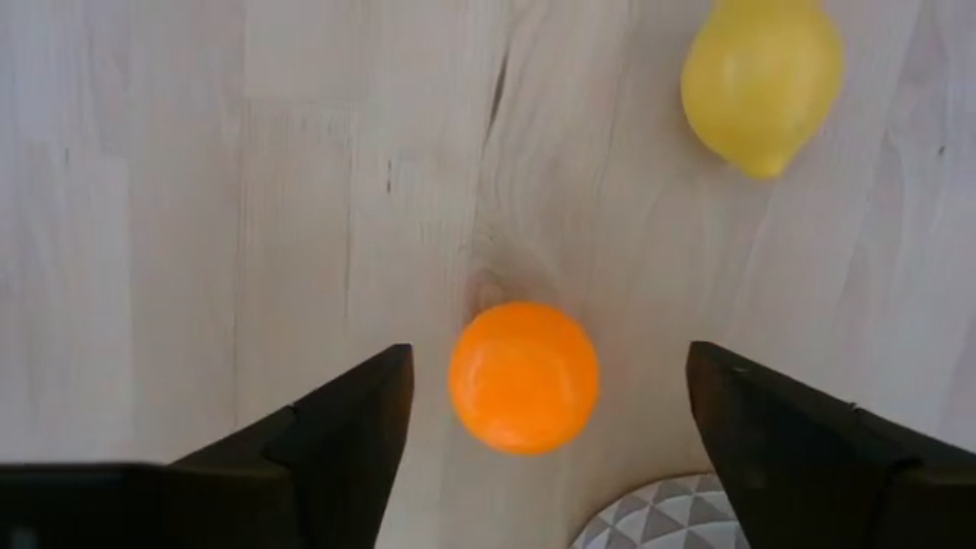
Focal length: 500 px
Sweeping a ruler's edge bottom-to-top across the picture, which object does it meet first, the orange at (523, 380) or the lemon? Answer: the orange
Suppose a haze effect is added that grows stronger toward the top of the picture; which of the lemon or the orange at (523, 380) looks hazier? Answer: the lemon
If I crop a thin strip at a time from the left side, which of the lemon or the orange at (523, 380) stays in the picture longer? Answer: the lemon
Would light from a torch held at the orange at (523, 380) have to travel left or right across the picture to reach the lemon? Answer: right
